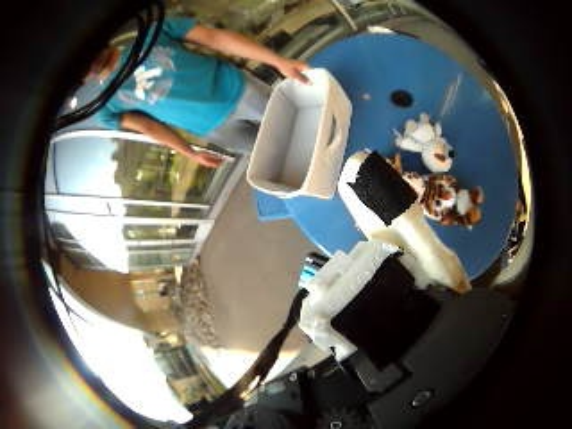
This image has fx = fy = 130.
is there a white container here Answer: Yes
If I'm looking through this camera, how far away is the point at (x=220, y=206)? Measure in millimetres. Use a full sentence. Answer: The z-distance from the camera to the point at (x=220, y=206) is 2444 millimeters.
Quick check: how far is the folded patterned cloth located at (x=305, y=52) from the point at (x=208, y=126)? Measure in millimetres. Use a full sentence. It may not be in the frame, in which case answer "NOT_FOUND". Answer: NOT_FOUND
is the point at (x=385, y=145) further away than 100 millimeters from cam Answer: Yes
